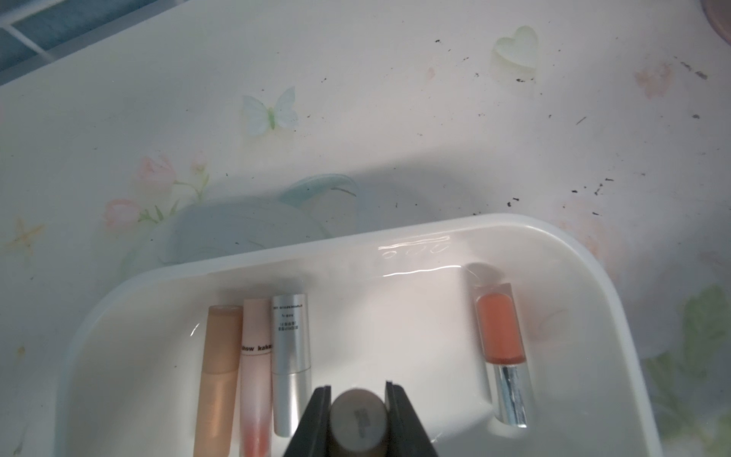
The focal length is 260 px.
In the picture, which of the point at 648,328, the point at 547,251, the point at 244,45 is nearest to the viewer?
the point at 547,251

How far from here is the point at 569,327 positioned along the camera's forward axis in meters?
0.132

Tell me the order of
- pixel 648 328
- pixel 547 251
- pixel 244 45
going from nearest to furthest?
pixel 547 251, pixel 648 328, pixel 244 45

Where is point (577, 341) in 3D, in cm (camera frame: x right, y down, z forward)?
(11.1, 4.6, 12.8)

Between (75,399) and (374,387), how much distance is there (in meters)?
0.148

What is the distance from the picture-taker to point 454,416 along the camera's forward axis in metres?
0.163

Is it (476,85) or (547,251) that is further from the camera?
(476,85)

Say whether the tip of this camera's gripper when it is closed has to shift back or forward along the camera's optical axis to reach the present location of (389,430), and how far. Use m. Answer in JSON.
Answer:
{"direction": "back", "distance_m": 0.023}

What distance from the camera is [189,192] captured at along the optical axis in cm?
18.7

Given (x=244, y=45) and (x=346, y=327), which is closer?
(x=346, y=327)

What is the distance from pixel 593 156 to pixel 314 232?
8.21 inches

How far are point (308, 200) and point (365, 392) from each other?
13.3cm

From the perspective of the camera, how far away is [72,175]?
0.622ft

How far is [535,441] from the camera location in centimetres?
16.1

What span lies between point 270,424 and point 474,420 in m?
0.128

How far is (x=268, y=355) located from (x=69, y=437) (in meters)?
0.086

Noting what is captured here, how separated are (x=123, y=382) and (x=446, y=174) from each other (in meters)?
0.224

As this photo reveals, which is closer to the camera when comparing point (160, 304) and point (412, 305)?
point (160, 304)

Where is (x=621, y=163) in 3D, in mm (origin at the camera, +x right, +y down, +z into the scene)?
(191, -55, 185)

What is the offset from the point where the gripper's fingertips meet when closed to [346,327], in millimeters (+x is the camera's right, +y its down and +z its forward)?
(-8, 1, 75)

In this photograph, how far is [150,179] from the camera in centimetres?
18.9

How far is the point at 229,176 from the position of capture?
18.8 cm

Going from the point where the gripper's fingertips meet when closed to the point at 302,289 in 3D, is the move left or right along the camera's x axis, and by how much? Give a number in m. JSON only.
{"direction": "left", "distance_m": 0.037}

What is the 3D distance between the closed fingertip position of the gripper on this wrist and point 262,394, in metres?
0.088

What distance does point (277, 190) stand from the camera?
18.6cm

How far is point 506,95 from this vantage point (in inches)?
7.59

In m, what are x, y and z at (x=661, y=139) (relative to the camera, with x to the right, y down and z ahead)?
(0.222, -0.072, 0.187)
